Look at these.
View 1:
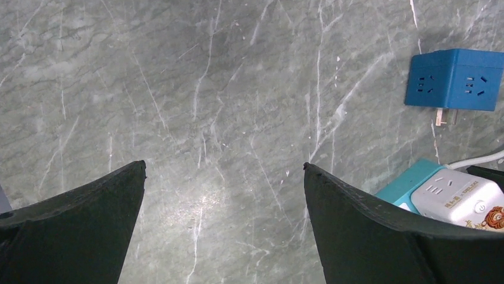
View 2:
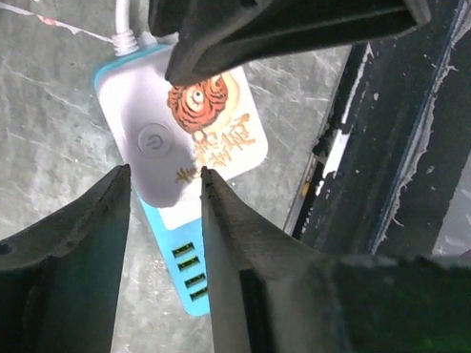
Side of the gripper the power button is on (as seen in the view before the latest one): right
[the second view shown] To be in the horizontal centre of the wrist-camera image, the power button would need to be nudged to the right.
